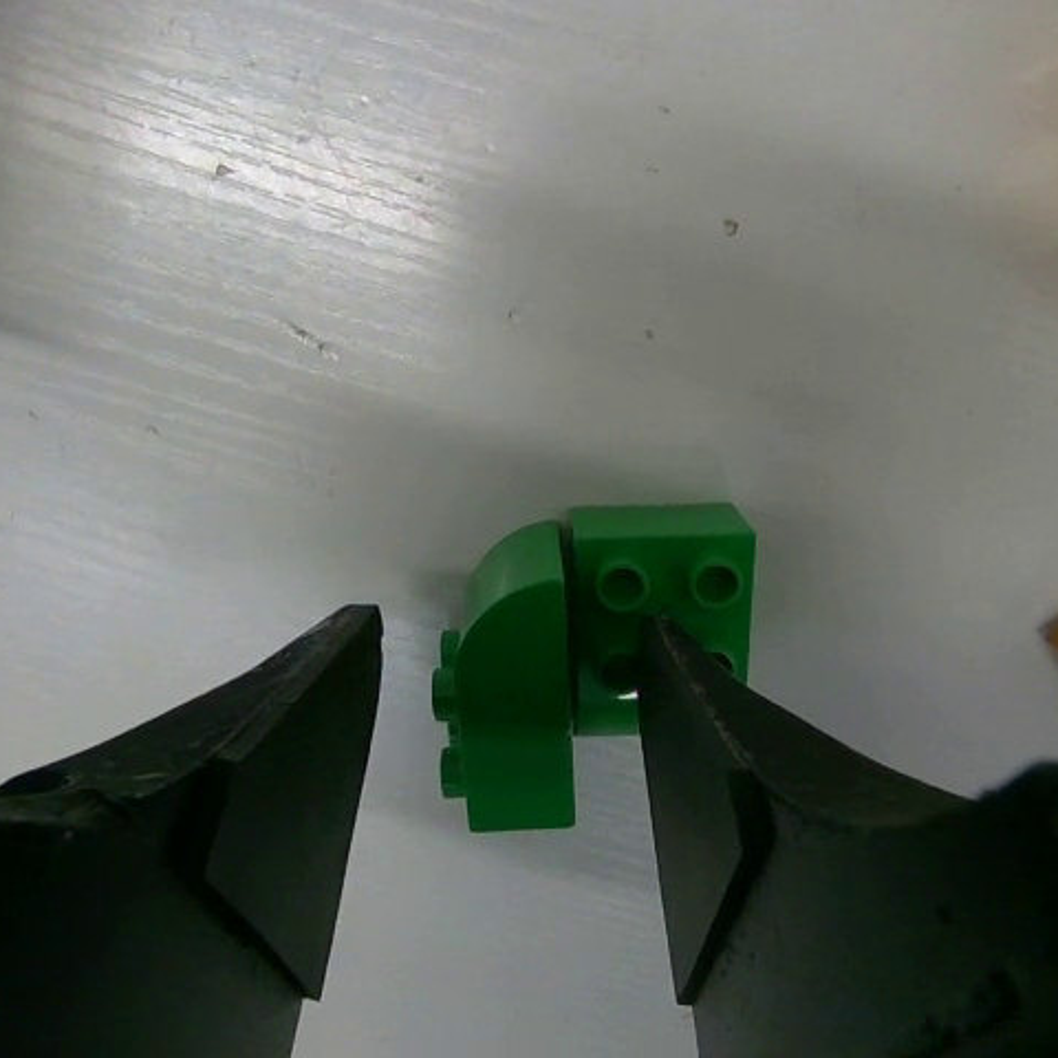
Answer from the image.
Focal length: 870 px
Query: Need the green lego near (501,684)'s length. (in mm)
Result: 51 mm.
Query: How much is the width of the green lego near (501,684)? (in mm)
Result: 24 mm.
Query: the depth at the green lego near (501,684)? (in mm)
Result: 146 mm.
